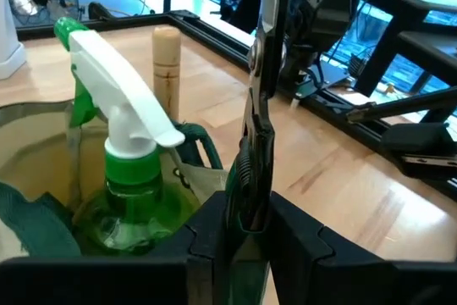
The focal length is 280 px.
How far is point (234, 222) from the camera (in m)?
0.09
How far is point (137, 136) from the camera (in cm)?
15.9
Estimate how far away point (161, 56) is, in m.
0.17
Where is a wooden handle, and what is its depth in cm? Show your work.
Position in the image: (166, 71)
Edge pixels: (153, 73), (179, 73)
Size in pixels = 179 − 153 = 26 px
True size ≈ 1.7 cm
Distance = focal length × true size ÷ size in pixels = 280 × 1.7 ÷ 26 = 18.3 cm
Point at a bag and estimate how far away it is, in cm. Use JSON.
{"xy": [4, 144], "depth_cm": 18.0}
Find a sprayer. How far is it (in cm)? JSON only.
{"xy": [118, 144], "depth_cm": 16.4}
